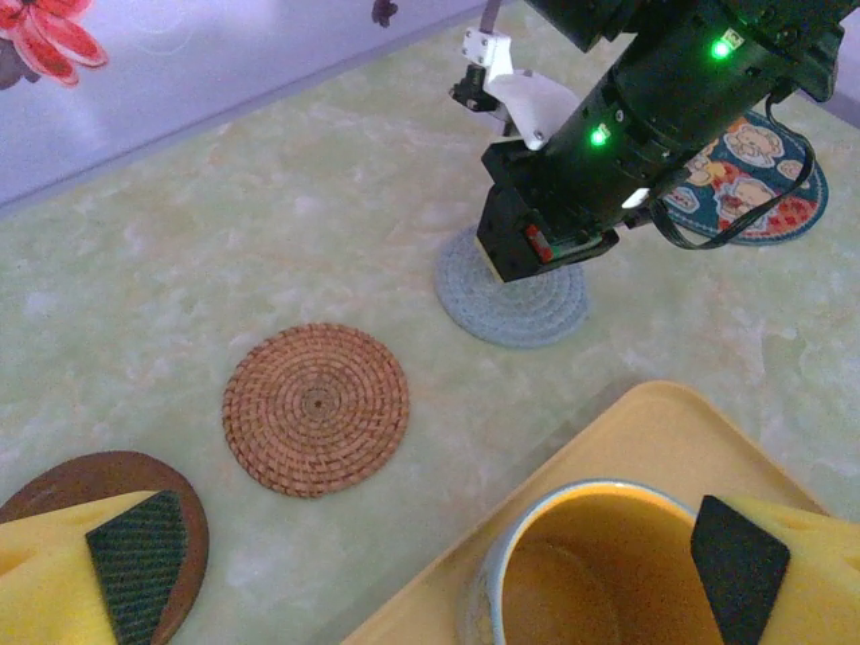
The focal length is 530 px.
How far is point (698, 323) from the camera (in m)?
0.363
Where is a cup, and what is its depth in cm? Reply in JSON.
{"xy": [593, 567], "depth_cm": 26.1}
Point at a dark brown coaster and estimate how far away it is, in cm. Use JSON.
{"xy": [100, 476], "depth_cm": 27.4}
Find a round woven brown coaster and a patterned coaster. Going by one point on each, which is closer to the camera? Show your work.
Round woven brown coaster: pixel (317, 395), depth: about 31.2 cm
Patterned coaster: pixel (530, 312), depth: about 35.4 cm
Depths: 31.2 < 35.4
Answer: round woven brown coaster
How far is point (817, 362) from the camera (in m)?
0.353
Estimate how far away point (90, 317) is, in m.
0.333
